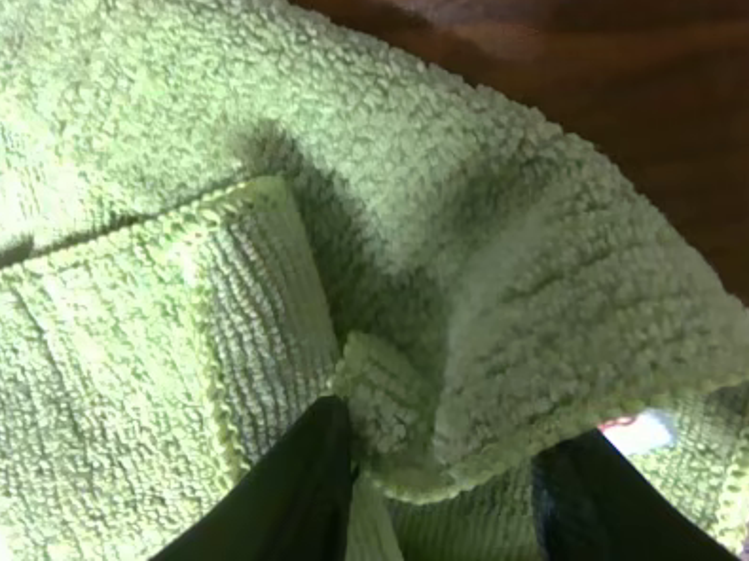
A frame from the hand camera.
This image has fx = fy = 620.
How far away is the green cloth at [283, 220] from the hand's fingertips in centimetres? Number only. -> 4.3
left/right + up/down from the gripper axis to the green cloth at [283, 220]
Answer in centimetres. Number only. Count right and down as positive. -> -2.5, -2.8
